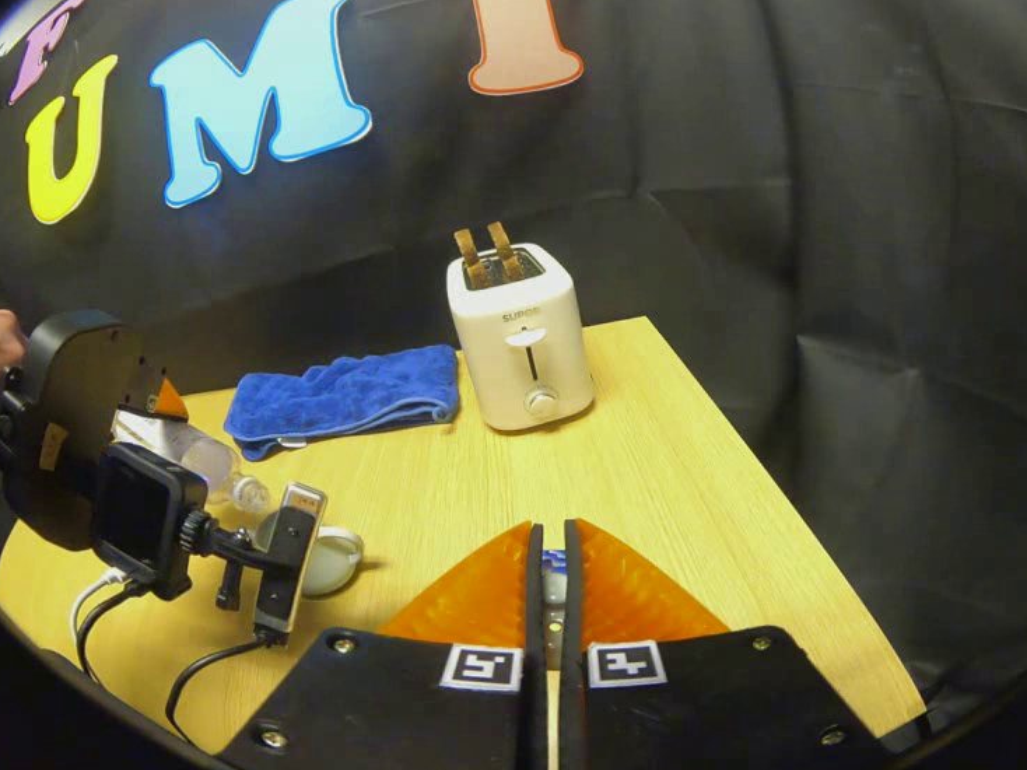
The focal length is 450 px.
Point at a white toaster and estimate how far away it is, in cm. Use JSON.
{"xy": [519, 324], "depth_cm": 40.3}
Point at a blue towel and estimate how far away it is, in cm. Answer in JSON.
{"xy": [370, 394], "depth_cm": 51.3}
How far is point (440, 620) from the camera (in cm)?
8.1
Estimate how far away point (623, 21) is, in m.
0.48
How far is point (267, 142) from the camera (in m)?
0.47
